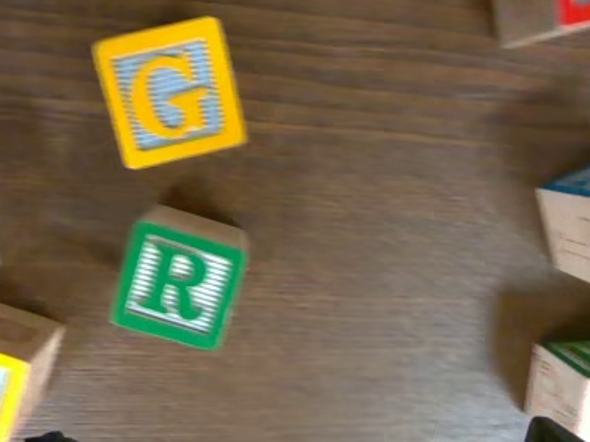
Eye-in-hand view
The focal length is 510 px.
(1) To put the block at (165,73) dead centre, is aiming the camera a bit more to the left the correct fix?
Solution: yes
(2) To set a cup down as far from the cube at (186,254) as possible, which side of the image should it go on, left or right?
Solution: right
